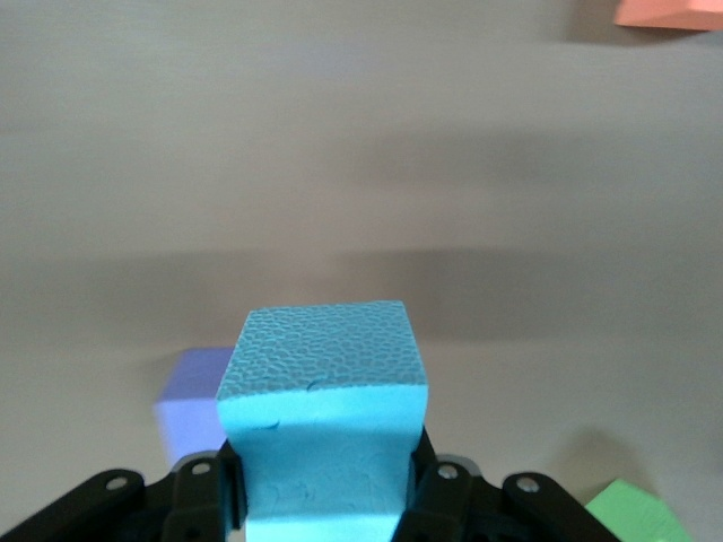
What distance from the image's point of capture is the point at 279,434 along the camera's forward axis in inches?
4.77

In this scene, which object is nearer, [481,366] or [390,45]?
[390,45]

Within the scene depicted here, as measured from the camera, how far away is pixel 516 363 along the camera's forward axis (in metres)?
0.342

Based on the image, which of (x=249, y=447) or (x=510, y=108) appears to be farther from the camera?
(x=510, y=108)

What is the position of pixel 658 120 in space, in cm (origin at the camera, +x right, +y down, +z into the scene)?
(18.4, -9.6, 27.2)

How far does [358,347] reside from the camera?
139mm

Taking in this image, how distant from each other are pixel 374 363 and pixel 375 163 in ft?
0.578

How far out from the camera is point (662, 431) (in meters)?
0.376

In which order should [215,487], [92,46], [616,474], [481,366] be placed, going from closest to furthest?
[215,487] → [92,46] → [481,366] → [616,474]

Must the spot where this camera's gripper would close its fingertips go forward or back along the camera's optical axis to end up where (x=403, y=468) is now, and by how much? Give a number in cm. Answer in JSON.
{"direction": "back", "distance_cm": 3.6}

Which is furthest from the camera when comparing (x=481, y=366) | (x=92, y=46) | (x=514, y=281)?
(x=481, y=366)

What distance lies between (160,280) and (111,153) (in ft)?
0.291

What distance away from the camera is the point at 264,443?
0.122 meters

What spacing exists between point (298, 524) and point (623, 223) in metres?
0.281

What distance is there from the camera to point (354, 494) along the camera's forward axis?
0.130 m

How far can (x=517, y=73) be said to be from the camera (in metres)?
0.258

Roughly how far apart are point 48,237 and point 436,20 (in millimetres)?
282

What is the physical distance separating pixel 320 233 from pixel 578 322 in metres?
0.205

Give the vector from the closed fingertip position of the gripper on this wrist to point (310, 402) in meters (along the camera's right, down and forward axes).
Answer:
(-0.004, -0.025, -0.045)

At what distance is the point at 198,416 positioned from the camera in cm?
27.9

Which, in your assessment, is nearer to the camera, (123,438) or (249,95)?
(249,95)

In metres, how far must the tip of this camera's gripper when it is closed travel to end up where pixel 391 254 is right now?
0.159

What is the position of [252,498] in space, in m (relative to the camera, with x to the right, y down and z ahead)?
(-0.033, 0.067, 0.129)

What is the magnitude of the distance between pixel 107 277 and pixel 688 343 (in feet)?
1.437

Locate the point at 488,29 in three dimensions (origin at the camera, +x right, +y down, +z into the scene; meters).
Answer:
(0.071, -0.139, 0.249)

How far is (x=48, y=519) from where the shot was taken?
9.5 centimetres

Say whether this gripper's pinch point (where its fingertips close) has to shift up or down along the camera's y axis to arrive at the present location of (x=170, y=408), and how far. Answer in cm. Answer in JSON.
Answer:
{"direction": "down", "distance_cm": 2.7}
